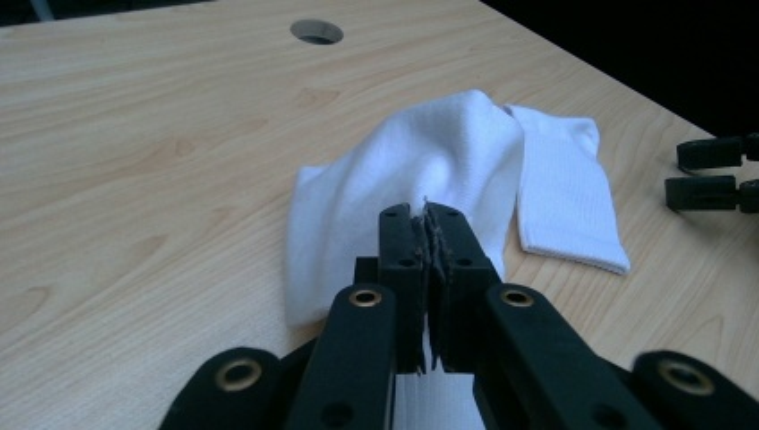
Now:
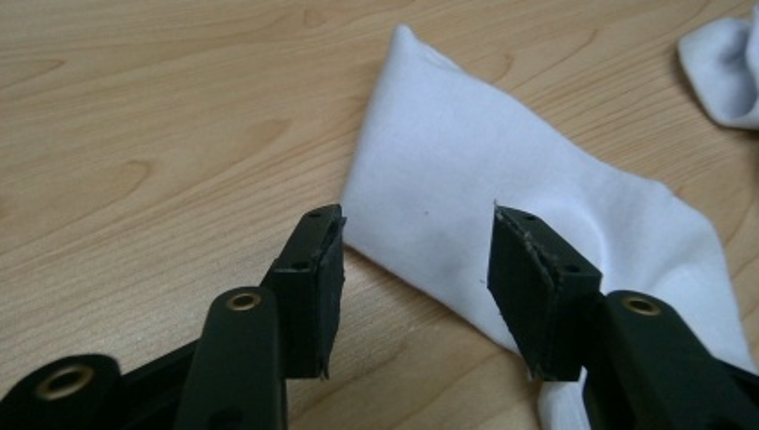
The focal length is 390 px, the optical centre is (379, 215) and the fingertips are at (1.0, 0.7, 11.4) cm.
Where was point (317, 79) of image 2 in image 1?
[188, 198]
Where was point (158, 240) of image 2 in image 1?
[58, 348]
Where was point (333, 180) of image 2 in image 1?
[204, 275]
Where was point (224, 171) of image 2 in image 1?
[113, 283]
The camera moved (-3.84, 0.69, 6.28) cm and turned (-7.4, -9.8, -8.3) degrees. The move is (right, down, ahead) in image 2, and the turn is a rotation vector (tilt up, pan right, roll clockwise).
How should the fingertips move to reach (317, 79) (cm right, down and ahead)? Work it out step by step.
Match in image 1: (188, 198)
Lens distortion: small
With the camera's turn undone = (188, 198) rotated by (7.4, 9.8, 8.3) degrees = (270, 128)
Parallax in y = 128 − 79 = 49 px
Pixels from centre = 128 − 215 = -87 px
Depth = (focal length × move down − pixels from centre × move ahead) / parallax = (390 × 0.69 − (-87) × 6.28) / 49 = (269.1 − (-546.36)) / 49 = 815.46 / 49 = 16.6 cm
Right of the camera = (x − centre x) × depth / focal length = (317 − 379) × 16.6 / 390 = -2.6 cm
Down from the camera = (y − centre y) × depth / focal length = (79 − 215) × 16.6 / 390 = -5.8 cm
Offset = (right, down, depth) − fingertips = (-2.6, -5.8, 16.6) − (1.0, 0.7, 11.4) = (-3.6, -6.5, 5.2) cm
Between the fingers? no
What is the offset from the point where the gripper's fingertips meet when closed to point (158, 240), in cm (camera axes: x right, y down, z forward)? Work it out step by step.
Match in image 1: (58, 348)
Lens distortion: small
With the camera's turn undone = (58, 348) rotated by (7.4, 9.8, 8.3) degrees = (153, 246)
Parallax in y = 246 − 240 = 6 px, too small to triangulate
Depth by eye ≈ 12.1 cm
Right of the camera = (x − centre x) × depth / focal length = (158 − 379) × 12.1 / 390 = -6.9 cm
Down from the camera = (y − centre y) × depth / focal length = (240 − 215) × 12.1 / 390 = 0.8 cm
Offset = (right, down, depth) − fingertips = (-6.9, 0.8, 12.1) − (1.0, 0.7, 11.4) = (-7.9, 0.1, 0.7) cm
Between the fingers? no
